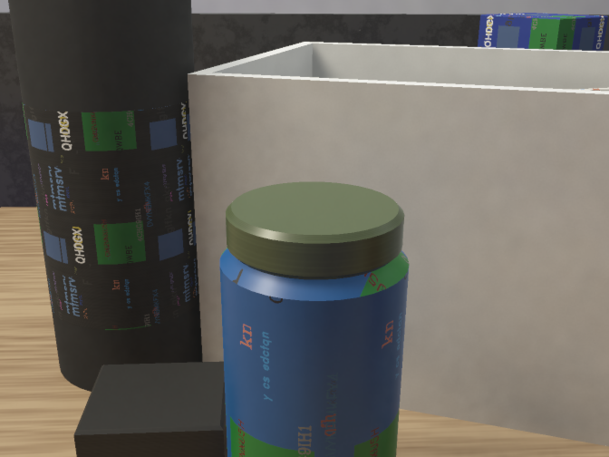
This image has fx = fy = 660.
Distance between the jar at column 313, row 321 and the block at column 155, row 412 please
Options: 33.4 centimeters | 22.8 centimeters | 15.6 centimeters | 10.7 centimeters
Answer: 10.7 centimeters
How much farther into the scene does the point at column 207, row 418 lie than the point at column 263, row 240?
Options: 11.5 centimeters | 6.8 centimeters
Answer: 6.8 centimeters
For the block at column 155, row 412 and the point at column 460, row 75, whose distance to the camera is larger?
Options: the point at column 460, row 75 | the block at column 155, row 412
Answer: the point at column 460, row 75
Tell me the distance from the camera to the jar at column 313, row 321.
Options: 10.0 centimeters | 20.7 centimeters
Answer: 20.7 centimeters
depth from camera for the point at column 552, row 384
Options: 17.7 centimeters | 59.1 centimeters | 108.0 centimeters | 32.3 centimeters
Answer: 32.3 centimeters
